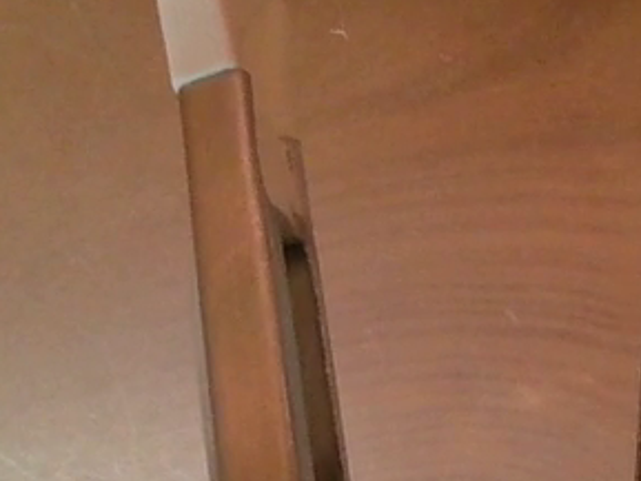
At what distance from the camera does the point at (18, 196) appear? Report lengths in centimetres. Just the number.
=> 16.9
Estimate depth: the point at (480, 242). Report lengths in centimetres. Just the number.
=> 17.0
Depth of the point at (446, 220) from the viewer? Report lengths in centimetres. Just the number.
=> 16.9
So how far away from us is the point at (520, 448) in this picture? Report lengths in centimetres. Just the number.
=> 18.1
How far would I have to move to get from the point at (520, 448) to the point at (446, 220) in a straight line? Report lengths in centimetres. Just the number.
=> 5.4
Is it more than 10 centimetres from the camera to the point at (351, 386)? (yes/no)
=> yes
Judge whether the point at (105, 362) lies more than 25 centimetres away from the camera. (yes/no)
=> no
What's the range from the camera to the point at (74, 349)? Report lengths in centimetres. Just the number.
=> 17.6
